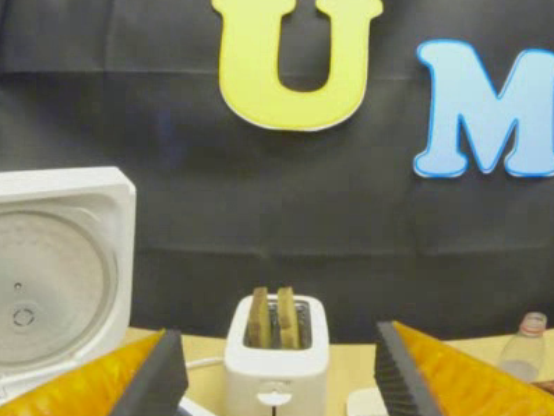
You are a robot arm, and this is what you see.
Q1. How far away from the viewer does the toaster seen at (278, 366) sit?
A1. 536 millimeters

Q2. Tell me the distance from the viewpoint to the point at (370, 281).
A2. 965 millimeters

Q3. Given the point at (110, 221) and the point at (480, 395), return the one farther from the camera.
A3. the point at (110, 221)

